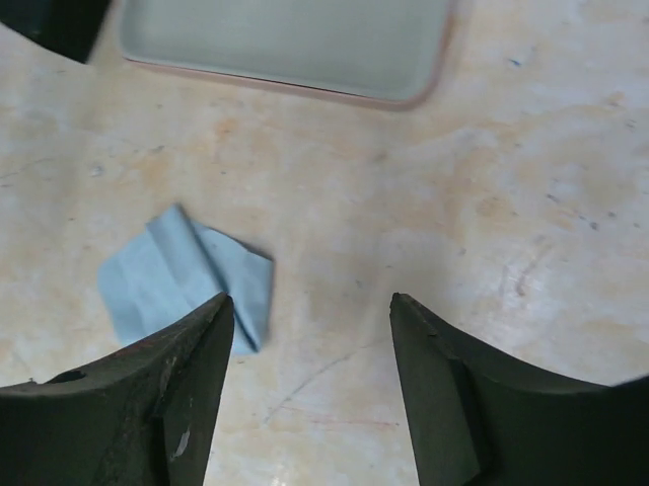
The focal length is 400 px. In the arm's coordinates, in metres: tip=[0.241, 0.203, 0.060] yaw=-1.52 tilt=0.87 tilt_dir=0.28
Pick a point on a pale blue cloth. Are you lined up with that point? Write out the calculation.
Pale blue cloth: at (181, 262)
Going straight down, the gripper lands at: (341, 284)
Gap right in the image ≈ -0.090 m
Gap up in the image ≈ 0.010 m
Image right, in the arm's axes = (cos(yaw), sin(yaw)) = (cos(-1.52), sin(-1.52)) = (0.051, -0.999)
Image up, in the arm's axes = (-sin(yaw), cos(yaw)) = (0.999, 0.051)
Move = gap right × image right + gap up × image up = -0.090 × (0.051, -0.999) + 0.010 × (0.999, 0.051) = (0.005, 0.090) m
New position = tip + move = (0.241, 0.203) + (0.005, 0.090) = (0.246, 0.293) m
Distance to move = √(0.005² + 0.090²) = 0.090 m
Lined up (within 0.02 m)? 0.090 ≥ 0.02, so no
